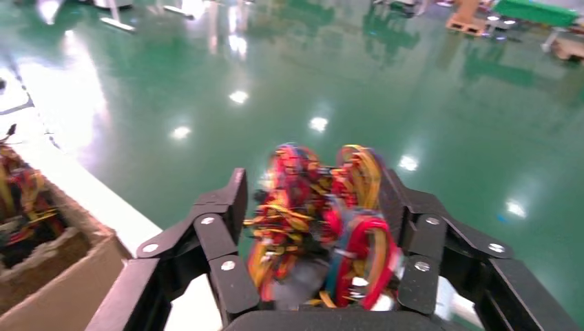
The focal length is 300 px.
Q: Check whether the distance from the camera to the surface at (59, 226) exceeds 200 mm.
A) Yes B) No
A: A)
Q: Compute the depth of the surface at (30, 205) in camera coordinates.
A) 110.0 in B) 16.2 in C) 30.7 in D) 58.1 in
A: B)
